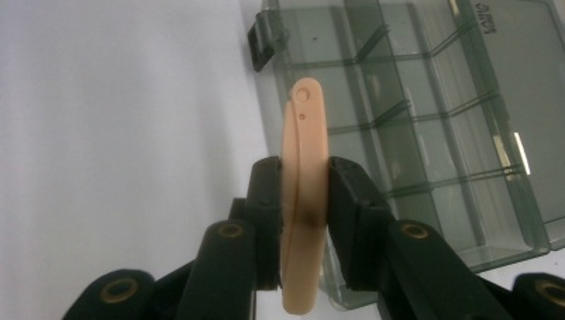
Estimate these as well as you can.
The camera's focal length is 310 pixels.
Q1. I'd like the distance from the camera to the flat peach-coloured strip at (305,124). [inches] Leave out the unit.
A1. 3.2

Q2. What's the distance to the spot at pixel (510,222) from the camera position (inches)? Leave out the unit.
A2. 7.6

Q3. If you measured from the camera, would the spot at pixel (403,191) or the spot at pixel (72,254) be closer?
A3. spot at pixel (72,254)

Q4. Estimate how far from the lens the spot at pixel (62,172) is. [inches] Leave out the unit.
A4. 6.7

